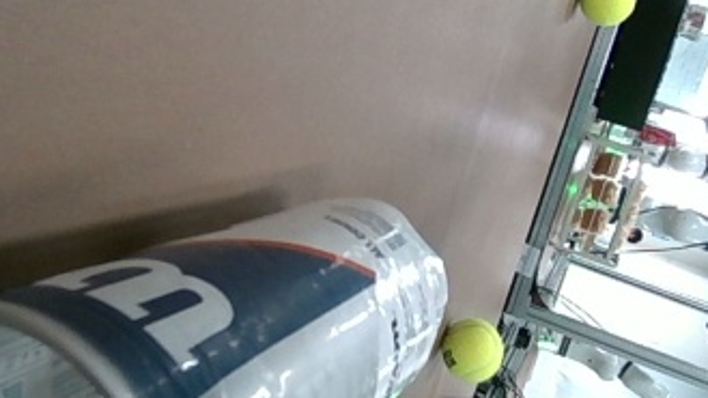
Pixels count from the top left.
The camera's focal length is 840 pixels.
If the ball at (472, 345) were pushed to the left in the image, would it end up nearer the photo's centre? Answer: Yes
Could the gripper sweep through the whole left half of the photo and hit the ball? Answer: No
